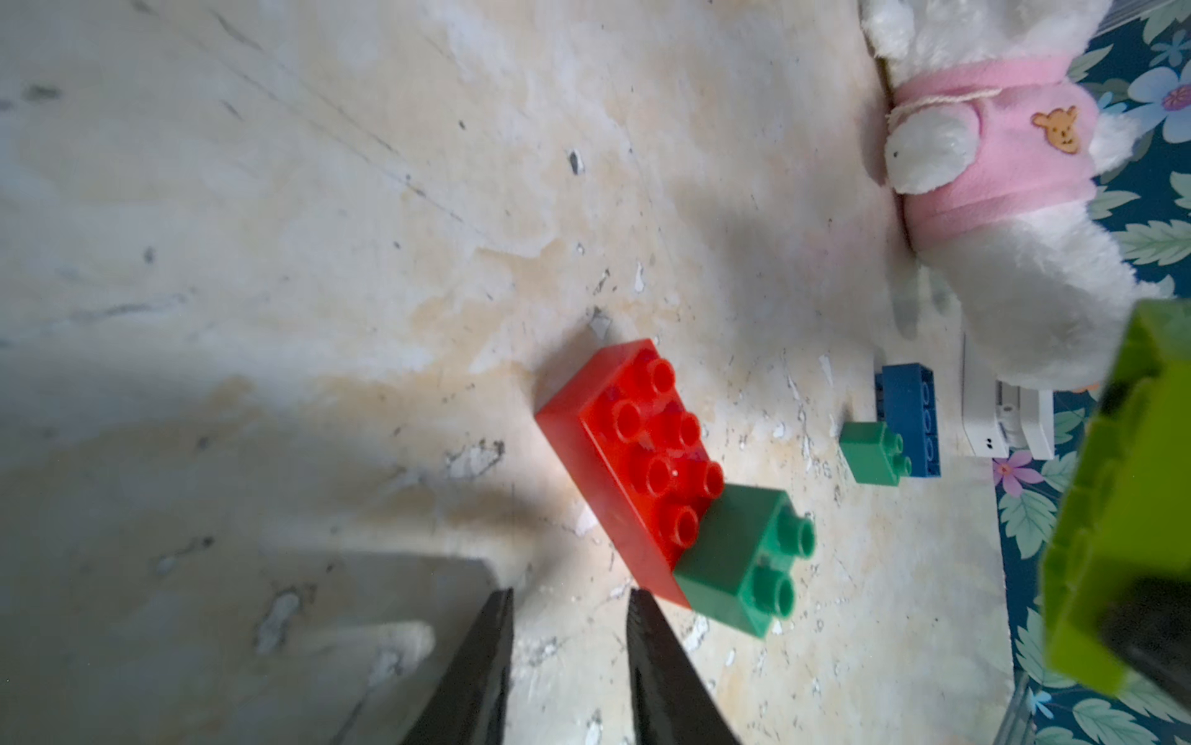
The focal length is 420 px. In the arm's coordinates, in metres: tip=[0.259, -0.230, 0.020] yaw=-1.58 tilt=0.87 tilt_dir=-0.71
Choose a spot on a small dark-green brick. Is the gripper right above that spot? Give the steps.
Small dark-green brick: at (742, 560)
Spot straight below the gripper: (549, 596)
Offset right in the image ≈ 0.027 m
Offset up in the image ≈ 0.011 m
Image right, in the arm's axes = (cos(yaw), sin(yaw)) = (cos(-1.58), sin(-1.58)) = (-0.009, -1.000)
Image up, in the arm's axes = (-sin(yaw), cos(yaw)) = (1.000, -0.009)
Move = offset right × image right + offset up × image up = 0.027 × (-0.009, -1.000) + 0.011 × (1.000, -0.009) = (0.011, -0.027) m
Goal = tip + move = (0.259, -0.230) + (0.011, -0.027) = (0.270, -0.257) m
Length of the move = √(0.011² + (-0.027)²) = 0.029 m
Lined up (within 0.02 m)? 0.029 ≥ 0.02, so no
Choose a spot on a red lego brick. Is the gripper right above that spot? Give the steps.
Red lego brick: at (636, 446)
Spot straight below the gripper: (549, 596)
Offset right in the image ≈ 0.010 m
Offset up in the image ≈ 0.035 m
Image right, in the arm's axes = (cos(yaw), sin(yaw)) = (cos(-1.58), sin(-1.58)) = (-0.009, -1.000)
Image up, in the arm's axes = (-sin(yaw), cos(yaw)) = (1.000, -0.009)
Move = offset right × image right + offset up × image up = 0.010 × (-0.009, -1.000) + 0.035 × (1.000, -0.009) = (0.035, -0.010) m
Goal = tip + move = (0.259, -0.230) + (0.035, -0.010) = (0.294, -0.240) m
Length of the move = √(0.035² + (-0.010)²) = 0.036 m
Lined up (within 0.02 m)? 0.036 ≥ 0.02, so no
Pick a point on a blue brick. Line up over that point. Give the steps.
Blue brick: at (909, 418)
Spot straight below the gripper: (549, 596)
Offset right in the image ≈ 0.232 m
Offset up in the image ≈ 0.048 m
Image right, in the arm's axes = (cos(yaw), sin(yaw)) = (cos(-1.58), sin(-1.58)) = (-0.009, -1.000)
Image up, in the arm's axes = (-sin(yaw), cos(yaw)) = (1.000, -0.009)
Move = offset right × image right + offset up × image up = 0.232 × (-0.009, -1.000) + 0.048 × (1.000, -0.009) = (0.046, -0.232) m
Goal = tip + move = (0.259, -0.230) + (0.046, -0.232) = (0.305, -0.462) m
Length of the move = √(0.046² + (-0.232)²) = 0.237 m
Lined up before the move (within 0.02 m)? 0.237 ≥ 0.02, so no
